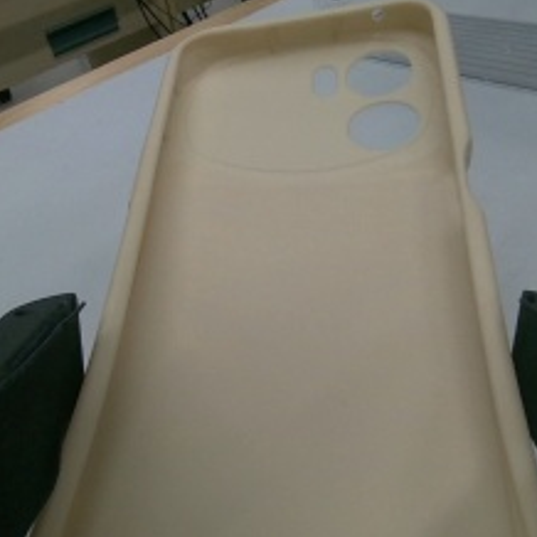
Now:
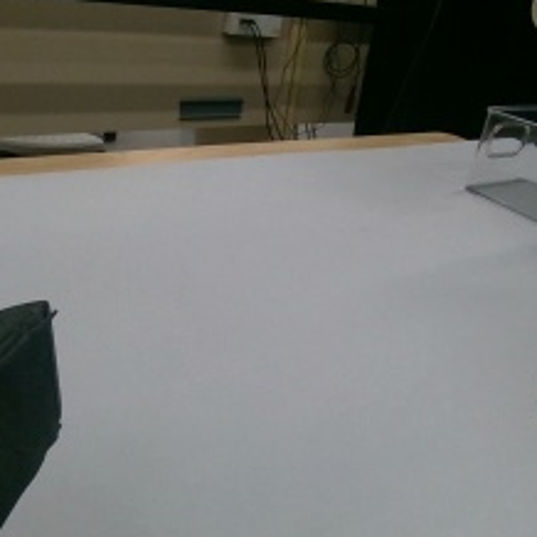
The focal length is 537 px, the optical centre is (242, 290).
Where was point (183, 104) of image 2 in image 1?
[52, 36]
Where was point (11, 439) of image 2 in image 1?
on the gripper
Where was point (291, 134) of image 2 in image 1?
[180, 24]
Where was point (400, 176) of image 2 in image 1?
hidden
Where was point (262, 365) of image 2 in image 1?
hidden
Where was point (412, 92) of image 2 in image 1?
out of view
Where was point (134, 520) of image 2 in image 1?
out of view
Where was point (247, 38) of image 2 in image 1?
out of view
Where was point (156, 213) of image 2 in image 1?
out of view
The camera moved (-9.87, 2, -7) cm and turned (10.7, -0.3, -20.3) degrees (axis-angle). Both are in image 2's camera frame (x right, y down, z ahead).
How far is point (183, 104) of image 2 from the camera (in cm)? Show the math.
Same point in image 1: (52, 36)
Lens distortion: small
Without the rotation = (52, 36) rotated by (-10.7, 0.3, 20.3) degrees = (145, 104)
Disparity in x = 145 - 183 = -38 px
Pixels from centre = 145 - 242 = -97 px
Depth = (focal length * move right - pixels from centre * move ahead) / disparity = (537 * (-9.87) - (-97) * (-7)) / (-38) = (-5300.19 - 679) / (-38) = -5979.19 / (-38) = 157.3 cm
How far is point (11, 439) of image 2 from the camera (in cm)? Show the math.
Same point in image 1: it moves with the camera, so can't triangulate
Depth: about 7.7 cm
